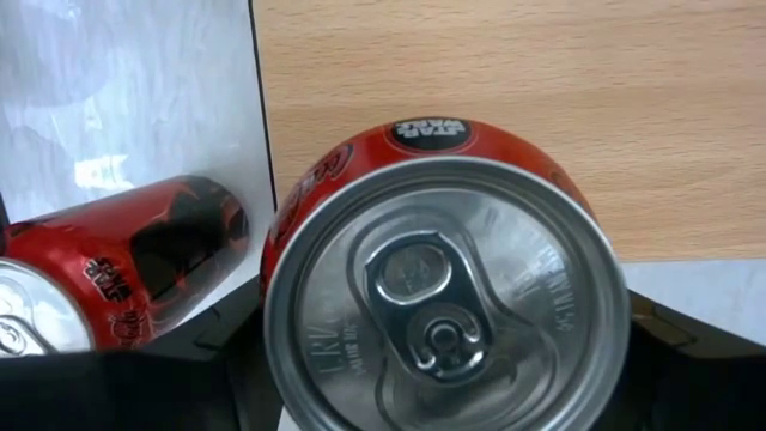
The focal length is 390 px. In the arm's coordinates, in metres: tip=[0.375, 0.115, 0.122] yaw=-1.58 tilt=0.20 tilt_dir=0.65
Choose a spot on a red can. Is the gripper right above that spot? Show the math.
Red can: at (123, 258)
Going straight down, the gripper lands at: (417, 281)
Gap right in the image ≈ -0.106 m
Gap up in the image ≈ -0.004 m
Image right, in the arm's axes = (cos(yaw), sin(yaw)) = (cos(-1.58), sin(-1.58)) = (-0.009, -1.000)
Image up, in the arm's axes = (-sin(yaw), cos(yaw)) = (1.000, -0.009)
Move = gap right × image right + gap up × image up = -0.106 × (-0.009, -1.000) + (-0.004) × (1.000, -0.009) = (-0.003, 0.106) m
New position = tip + move = (0.375, 0.115) + (-0.003, 0.106) = (0.372, 0.221) m
Length of the move = √((-0.003)² + 0.106²) = 0.106 m
Lined up (within 0.02 m)? 0.106 ≥ 0.02, so no
